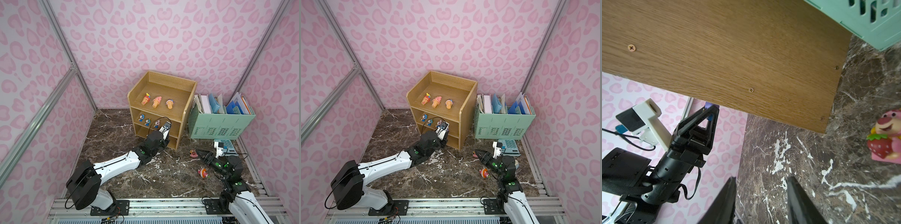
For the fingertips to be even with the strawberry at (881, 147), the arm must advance 0.04 metres.
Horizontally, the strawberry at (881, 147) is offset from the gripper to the right.
